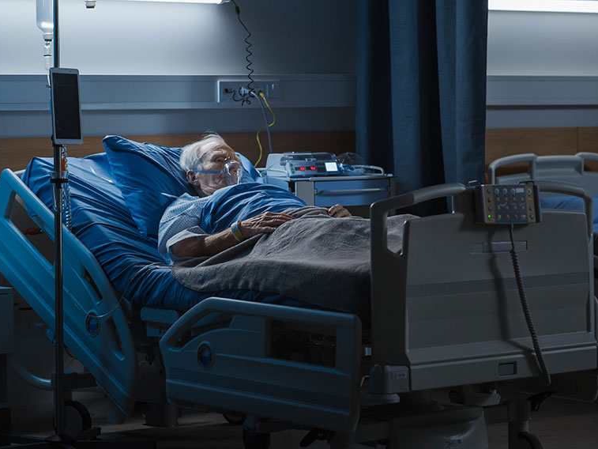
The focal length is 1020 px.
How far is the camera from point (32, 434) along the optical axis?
3789 mm

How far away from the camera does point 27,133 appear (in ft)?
13.9

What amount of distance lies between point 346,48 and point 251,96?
631mm

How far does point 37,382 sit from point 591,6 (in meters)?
3.55

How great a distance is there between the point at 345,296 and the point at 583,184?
3199mm

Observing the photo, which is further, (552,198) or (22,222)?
(552,198)

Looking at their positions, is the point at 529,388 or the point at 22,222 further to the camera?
the point at 22,222

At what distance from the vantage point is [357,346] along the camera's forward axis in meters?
2.36

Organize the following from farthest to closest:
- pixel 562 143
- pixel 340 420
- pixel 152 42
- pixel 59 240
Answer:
pixel 562 143
pixel 152 42
pixel 59 240
pixel 340 420

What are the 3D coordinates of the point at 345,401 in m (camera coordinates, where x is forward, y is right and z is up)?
(2.37, 0.11, -0.41)

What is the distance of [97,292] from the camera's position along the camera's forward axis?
3.36 metres

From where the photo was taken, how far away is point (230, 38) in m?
4.66

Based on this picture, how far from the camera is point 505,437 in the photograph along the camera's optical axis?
142 inches

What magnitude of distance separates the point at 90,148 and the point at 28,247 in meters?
0.88

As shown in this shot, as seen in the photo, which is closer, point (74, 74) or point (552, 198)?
point (74, 74)

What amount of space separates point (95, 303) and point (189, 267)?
38 centimetres

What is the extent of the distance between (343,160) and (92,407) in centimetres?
153

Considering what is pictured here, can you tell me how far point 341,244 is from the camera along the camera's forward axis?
2.73m

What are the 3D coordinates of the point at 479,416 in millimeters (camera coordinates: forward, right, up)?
(2677, 473, -503)

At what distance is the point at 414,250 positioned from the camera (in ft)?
7.93

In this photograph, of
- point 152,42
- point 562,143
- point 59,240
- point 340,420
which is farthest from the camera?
point 562,143

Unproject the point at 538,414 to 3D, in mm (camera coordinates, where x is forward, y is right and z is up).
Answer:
(3929, 924, -733)

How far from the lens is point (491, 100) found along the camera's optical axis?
17.3 feet
